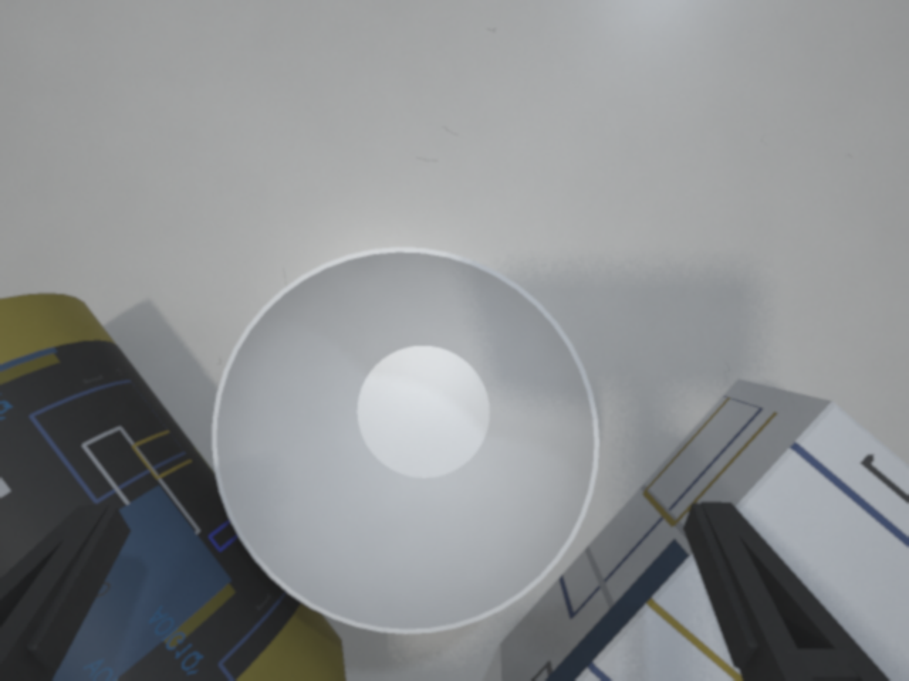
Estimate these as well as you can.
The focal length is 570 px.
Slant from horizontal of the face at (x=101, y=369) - 83 degrees
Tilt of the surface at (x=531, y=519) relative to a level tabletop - 64 degrees
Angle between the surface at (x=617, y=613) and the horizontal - 90 degrees
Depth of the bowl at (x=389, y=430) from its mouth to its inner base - 1.7 in
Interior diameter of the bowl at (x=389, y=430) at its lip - 3.3 in
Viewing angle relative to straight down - 4 degrees
